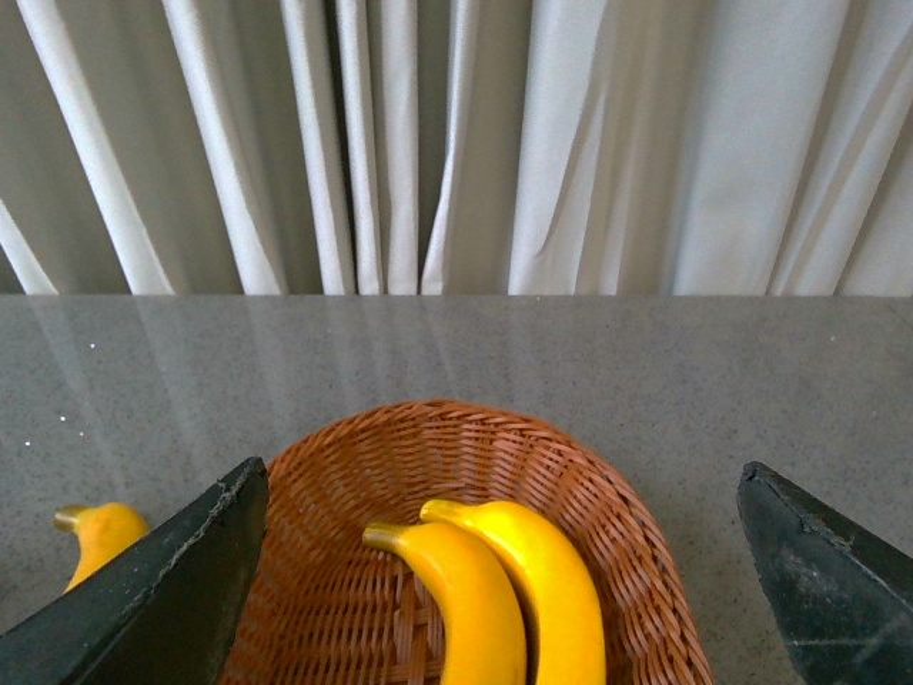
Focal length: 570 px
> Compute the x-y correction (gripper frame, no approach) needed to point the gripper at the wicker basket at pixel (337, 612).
75 millimeters left; 217 millimeters down
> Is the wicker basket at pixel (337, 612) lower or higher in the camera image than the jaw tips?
lower
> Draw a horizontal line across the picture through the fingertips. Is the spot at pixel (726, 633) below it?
yes
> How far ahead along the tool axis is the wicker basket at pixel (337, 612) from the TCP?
124 millimeters
